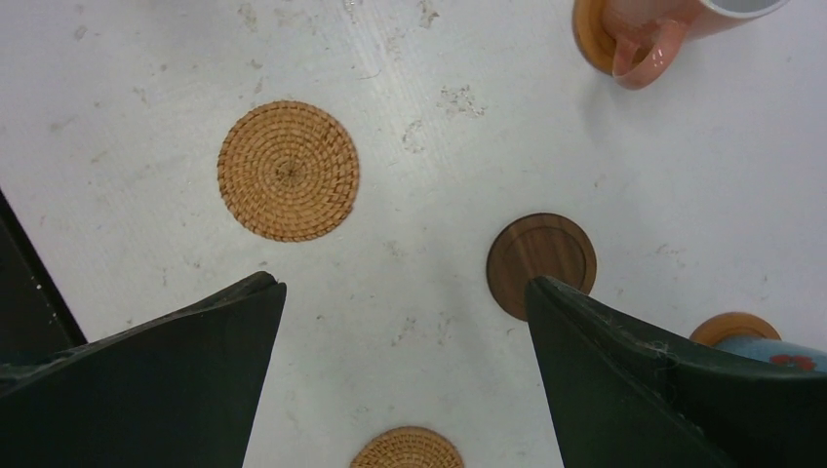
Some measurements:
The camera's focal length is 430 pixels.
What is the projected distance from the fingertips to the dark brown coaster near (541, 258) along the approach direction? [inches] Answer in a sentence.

Only counting the approach direction, the dark brown coaster near (541, 258) is forward of the fingertip plane by 5 inches.

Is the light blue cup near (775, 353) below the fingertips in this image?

Yes.

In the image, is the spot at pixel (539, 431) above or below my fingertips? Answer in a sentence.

In the image, the spot at pixel (539, 431) is below the fingertips.

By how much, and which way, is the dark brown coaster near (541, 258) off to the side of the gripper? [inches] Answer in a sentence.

The TCP must translate sideways to align with the dark brown coaster near (541, 258), by 4 inches to the right.

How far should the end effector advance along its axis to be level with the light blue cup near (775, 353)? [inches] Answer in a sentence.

The gripper's remaining advance to be level with the light blue cup near (775, 353) is 2 inches.

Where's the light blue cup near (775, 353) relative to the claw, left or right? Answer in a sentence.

Horizontally, the light blue cup near (775, 353) is offset from the gripper to the right.

